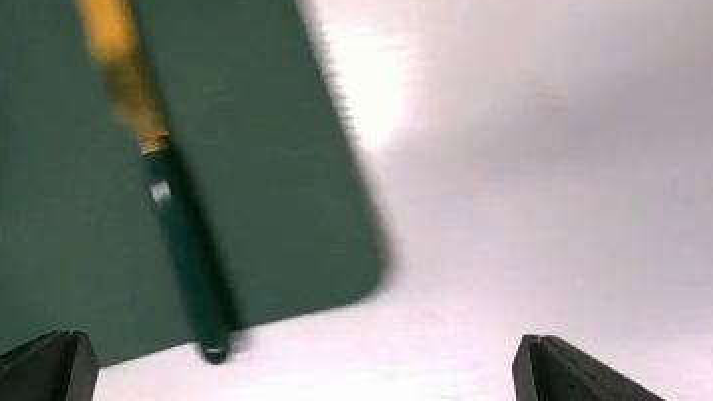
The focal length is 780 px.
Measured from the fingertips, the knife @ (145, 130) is 15.4 cm away.
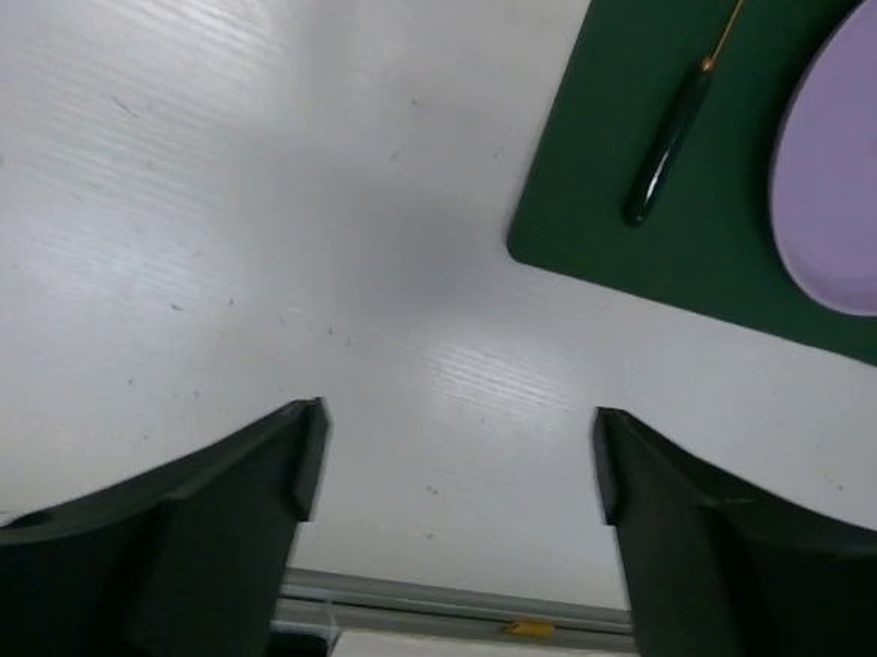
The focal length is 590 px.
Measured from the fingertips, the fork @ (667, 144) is 22.6 cm away.
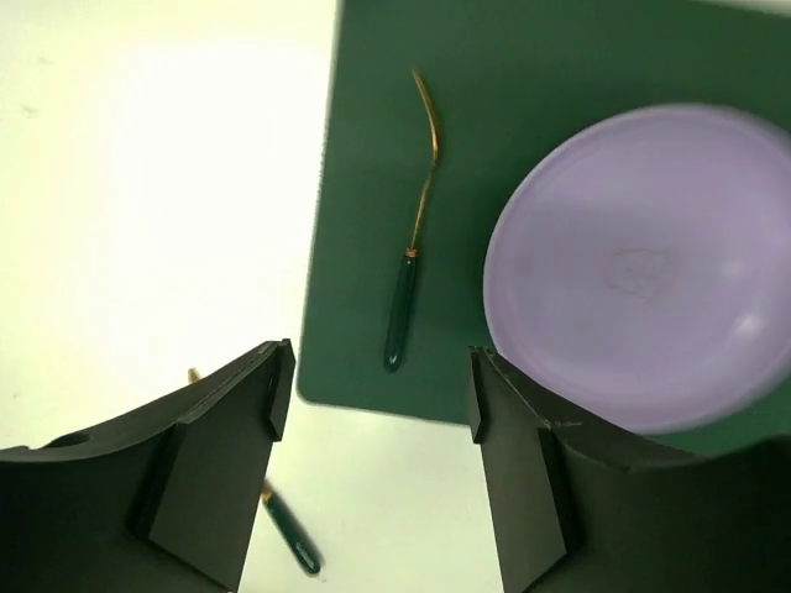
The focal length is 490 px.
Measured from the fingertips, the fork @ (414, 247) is 17.5 cm away.
